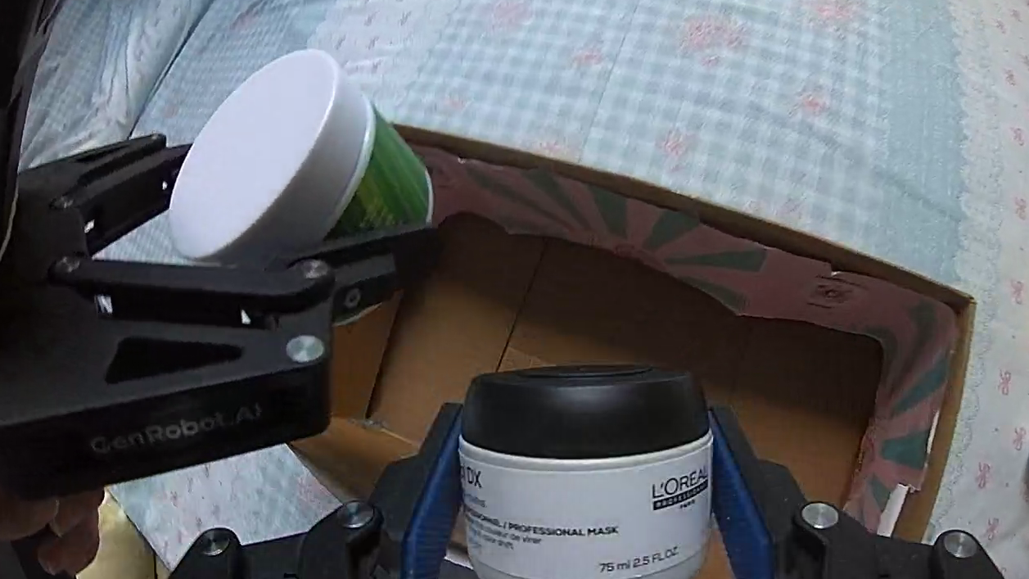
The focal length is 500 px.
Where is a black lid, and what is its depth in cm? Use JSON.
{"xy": [548, 412], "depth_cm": 8.7}
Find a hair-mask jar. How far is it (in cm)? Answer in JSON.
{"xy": [584, 468], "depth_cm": 8.4}
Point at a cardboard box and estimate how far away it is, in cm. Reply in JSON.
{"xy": [816, 394], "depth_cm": 26.4}
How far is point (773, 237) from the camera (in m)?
0.199
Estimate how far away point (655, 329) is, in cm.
29.2
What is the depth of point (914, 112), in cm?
28.5
